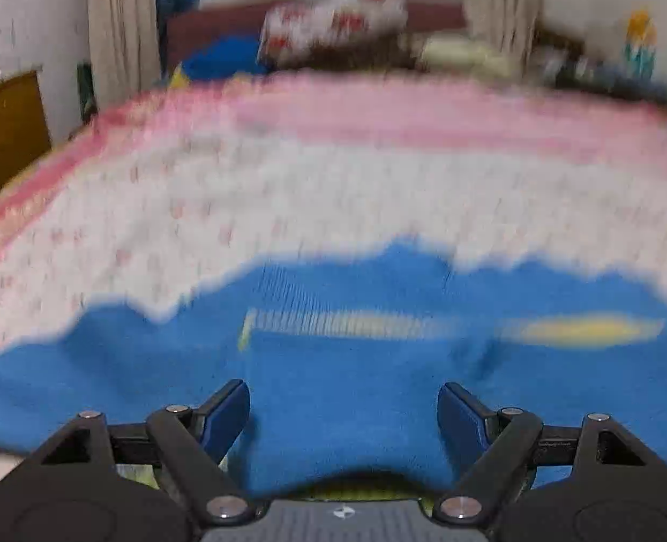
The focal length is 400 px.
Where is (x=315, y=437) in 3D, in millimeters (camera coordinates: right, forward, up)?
(-8, 154, -68)

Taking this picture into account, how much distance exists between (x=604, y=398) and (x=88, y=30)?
2.702 m

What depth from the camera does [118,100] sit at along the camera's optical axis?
179.6cm

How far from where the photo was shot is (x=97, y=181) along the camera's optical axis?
44.2 cm

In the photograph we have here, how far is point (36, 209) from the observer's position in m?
0.428

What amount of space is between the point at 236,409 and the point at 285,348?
79 millimetres

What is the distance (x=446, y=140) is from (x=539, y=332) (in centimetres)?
41.3

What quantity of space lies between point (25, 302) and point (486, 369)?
0.351 m

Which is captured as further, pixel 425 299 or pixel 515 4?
pixel 515 4

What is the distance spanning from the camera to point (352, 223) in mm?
345

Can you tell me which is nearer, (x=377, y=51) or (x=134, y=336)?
(x=134, y=336)

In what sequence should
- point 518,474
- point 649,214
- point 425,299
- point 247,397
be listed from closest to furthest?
point 518,474 → point 247,397 → point 425,299 → point 649,214

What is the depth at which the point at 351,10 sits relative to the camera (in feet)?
4.483

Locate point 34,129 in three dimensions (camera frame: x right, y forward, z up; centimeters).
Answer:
(-100.9, 100.5, 49.5)

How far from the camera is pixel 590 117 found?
0.778 m

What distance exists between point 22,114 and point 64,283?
45.82 inches

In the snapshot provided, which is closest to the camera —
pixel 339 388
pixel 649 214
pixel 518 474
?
pixel 518 474

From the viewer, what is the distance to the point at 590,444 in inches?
2.81

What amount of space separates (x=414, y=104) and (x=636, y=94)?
1.118 meters

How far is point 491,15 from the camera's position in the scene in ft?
5.369

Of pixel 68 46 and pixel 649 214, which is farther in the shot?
pixel 68 46

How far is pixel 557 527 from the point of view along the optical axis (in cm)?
4.6

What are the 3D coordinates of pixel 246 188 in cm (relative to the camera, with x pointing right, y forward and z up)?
(-8.9, 39.8, 8.5)
